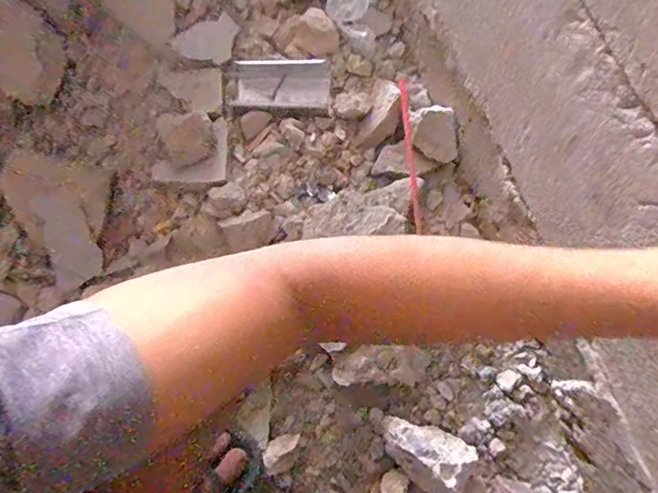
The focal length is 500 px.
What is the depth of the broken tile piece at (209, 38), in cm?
75.6
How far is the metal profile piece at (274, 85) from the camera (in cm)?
74.4
